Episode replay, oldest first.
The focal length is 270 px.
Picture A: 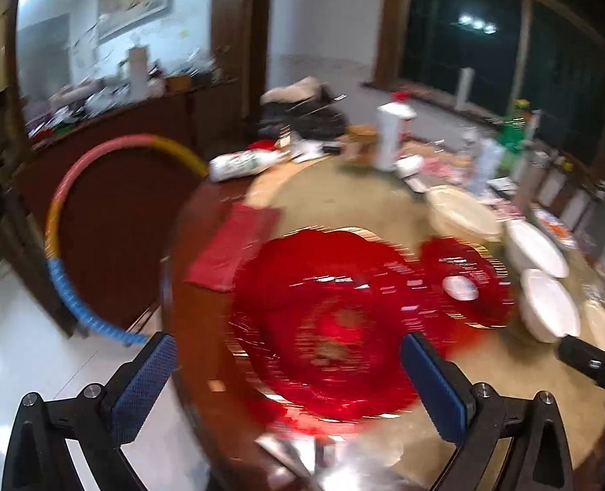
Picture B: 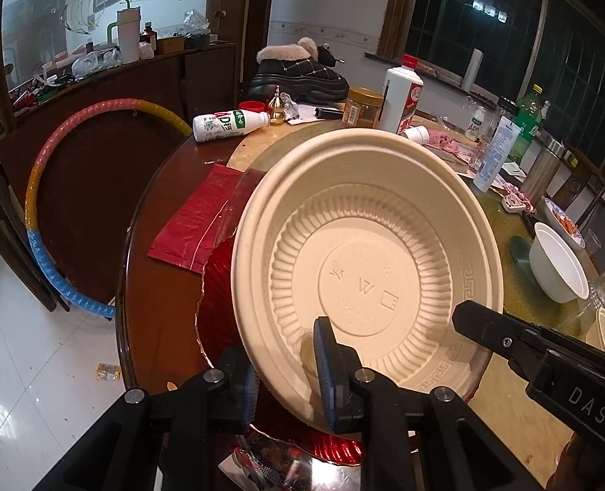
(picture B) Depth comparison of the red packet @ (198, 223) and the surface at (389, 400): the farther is the red packet @ (198, 223).
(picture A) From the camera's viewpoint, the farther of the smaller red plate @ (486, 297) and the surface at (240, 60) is the surface at (240, 60).
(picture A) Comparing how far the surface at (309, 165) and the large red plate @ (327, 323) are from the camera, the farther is the surface at (309, 165).
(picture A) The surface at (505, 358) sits 10.5 inches from the camera.
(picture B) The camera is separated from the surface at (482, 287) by 5.1 inches.
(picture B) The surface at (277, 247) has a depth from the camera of 5.0 inches.
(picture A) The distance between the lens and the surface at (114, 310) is 37.3 inches.
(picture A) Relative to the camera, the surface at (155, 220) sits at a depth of 42.7 inches.
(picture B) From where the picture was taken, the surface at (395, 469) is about 1.6 inches away.
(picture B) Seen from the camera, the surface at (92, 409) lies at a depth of 23.9 inches.
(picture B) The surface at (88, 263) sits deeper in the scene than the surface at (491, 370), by 23.8 inches.
